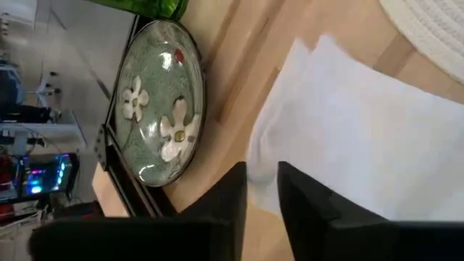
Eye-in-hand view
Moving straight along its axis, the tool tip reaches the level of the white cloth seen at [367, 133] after 54 mm.
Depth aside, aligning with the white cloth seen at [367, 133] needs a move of 81 mm right and 1 mm up.
